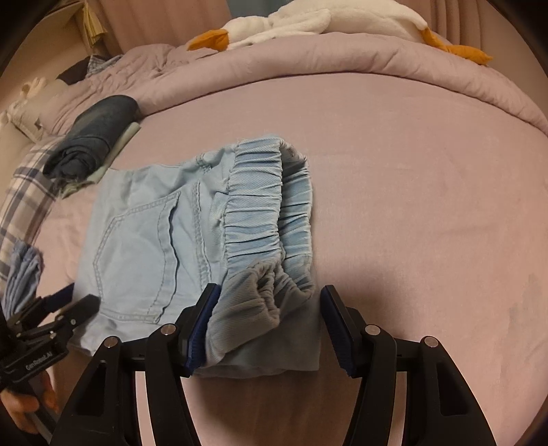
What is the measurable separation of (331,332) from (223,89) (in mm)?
402

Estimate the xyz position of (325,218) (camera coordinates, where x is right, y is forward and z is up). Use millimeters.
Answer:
(33, 131, 9)

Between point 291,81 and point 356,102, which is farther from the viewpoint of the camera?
point 291,81

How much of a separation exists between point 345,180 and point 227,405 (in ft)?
0.536

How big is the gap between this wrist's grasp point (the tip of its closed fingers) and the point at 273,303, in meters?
0.046

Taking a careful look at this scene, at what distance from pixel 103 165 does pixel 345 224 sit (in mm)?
388

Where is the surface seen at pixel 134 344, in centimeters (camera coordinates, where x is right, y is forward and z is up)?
(-5.6, 6.2, -4.5)

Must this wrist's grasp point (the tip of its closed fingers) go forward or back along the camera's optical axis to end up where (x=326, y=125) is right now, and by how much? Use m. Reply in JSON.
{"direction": "forward", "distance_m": 0.056}

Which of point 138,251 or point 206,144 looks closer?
point 138,251

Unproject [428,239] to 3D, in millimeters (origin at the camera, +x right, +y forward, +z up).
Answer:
(98, 106, -4)

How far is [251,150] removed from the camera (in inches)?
4.12

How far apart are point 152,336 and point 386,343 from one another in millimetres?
86

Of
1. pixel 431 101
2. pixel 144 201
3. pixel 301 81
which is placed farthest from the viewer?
pixel 301 81

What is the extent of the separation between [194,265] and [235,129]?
0.552 feet

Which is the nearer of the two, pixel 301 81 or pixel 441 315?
pixel 441 315

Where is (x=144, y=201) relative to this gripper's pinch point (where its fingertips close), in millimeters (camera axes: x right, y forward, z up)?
(-107, 19, 62)

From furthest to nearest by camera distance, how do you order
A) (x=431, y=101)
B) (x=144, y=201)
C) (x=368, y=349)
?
(x=431, y=101) → (x=144, y=201) → (x=368, y=349)

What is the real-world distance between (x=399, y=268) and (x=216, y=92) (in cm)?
39.1

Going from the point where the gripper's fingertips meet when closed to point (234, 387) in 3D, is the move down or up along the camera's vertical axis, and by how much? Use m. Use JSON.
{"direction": "down", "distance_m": 0.047}

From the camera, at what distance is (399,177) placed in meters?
0.135

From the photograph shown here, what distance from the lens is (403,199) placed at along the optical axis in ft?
0.408

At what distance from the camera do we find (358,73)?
0.255 meters

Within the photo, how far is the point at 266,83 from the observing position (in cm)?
28.6

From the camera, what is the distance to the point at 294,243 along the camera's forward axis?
11.5 cm

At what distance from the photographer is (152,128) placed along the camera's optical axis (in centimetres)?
30.1

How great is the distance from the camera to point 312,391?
0.082 meters

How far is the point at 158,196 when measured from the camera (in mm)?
145
